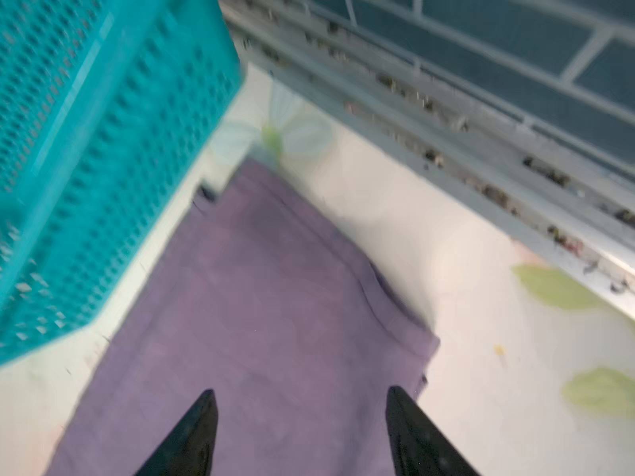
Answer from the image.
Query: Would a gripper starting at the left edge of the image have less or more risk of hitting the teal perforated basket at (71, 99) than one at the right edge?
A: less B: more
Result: B
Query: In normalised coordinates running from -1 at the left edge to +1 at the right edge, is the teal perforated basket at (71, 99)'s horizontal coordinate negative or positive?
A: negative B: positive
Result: A
